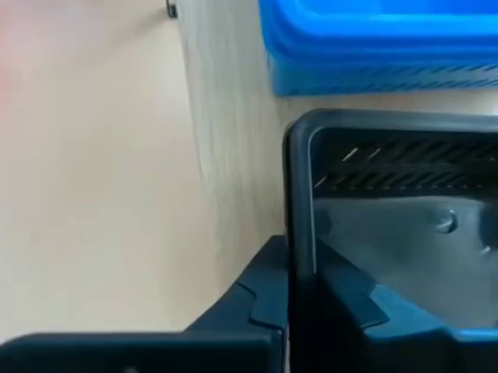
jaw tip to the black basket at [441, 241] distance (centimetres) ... 8.9
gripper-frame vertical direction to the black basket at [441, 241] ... down
